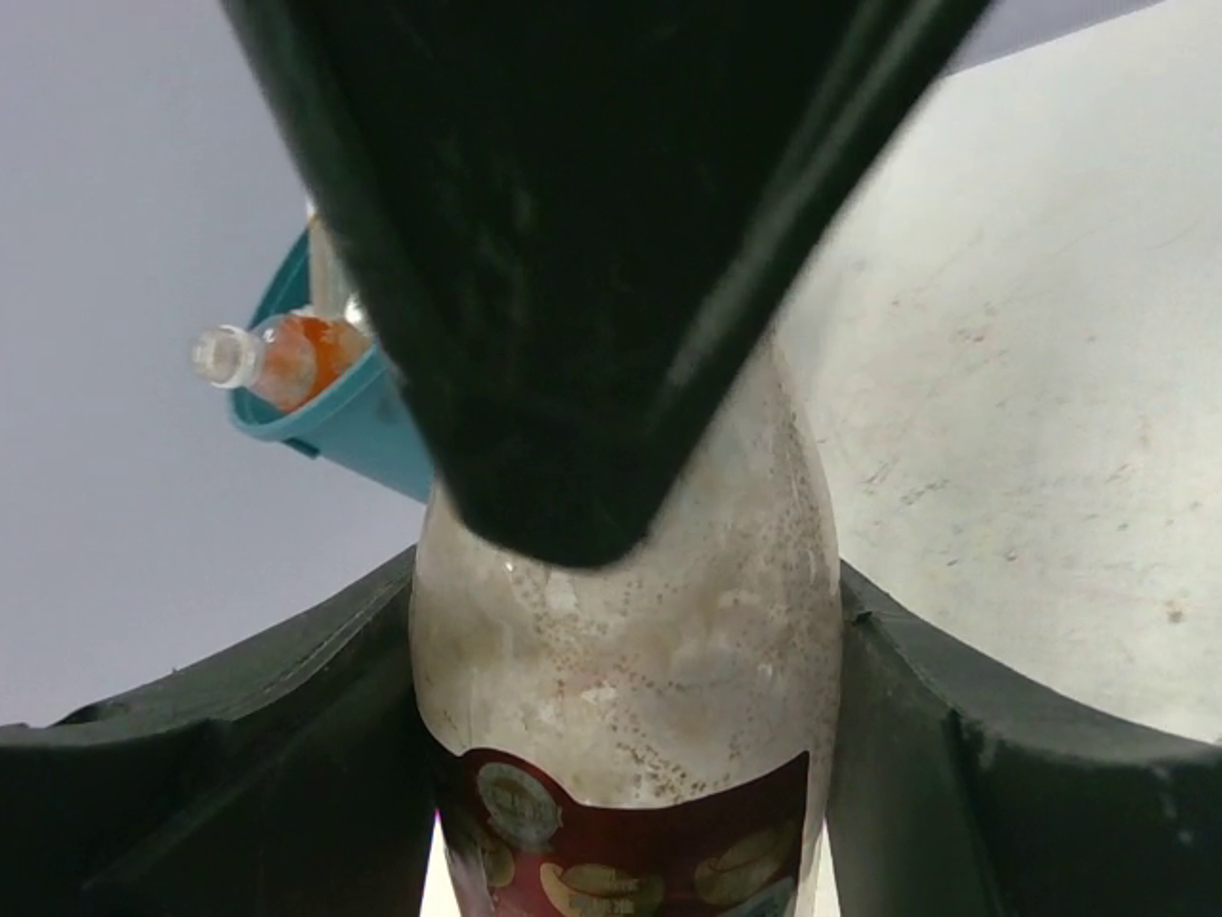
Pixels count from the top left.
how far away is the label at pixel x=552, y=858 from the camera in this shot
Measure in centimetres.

10.4 centimetres

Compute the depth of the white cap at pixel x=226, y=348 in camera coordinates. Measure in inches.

15.7 inches

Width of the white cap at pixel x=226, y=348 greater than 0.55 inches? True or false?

True

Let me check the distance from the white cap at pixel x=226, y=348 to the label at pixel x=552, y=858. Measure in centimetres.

37.0 centimetres

